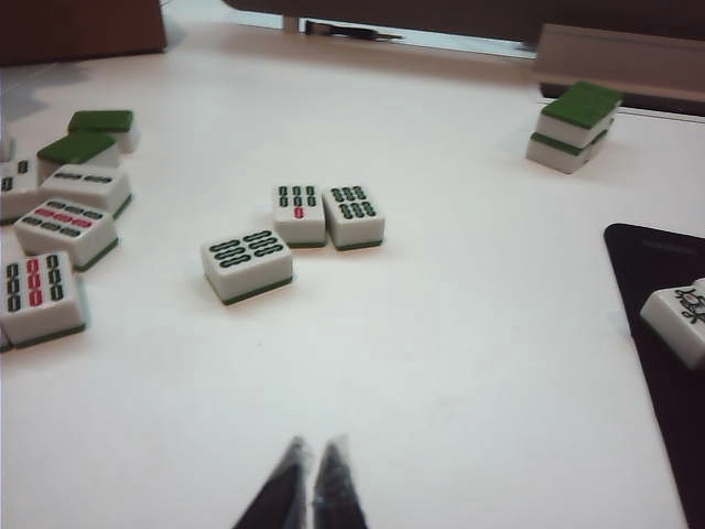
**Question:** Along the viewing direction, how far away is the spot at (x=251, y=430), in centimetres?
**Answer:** Approximately 22.4cm.

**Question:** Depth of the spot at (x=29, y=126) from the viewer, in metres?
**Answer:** Approximately 0.447m.

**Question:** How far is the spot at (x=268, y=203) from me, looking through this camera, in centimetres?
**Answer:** 37.2cm.

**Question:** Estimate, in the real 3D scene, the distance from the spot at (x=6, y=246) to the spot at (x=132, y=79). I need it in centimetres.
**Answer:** The distance is about 29.6cm.

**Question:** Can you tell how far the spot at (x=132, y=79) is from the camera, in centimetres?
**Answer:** 54.4cm from the camera.

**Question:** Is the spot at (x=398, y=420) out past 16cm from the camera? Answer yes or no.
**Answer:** yes

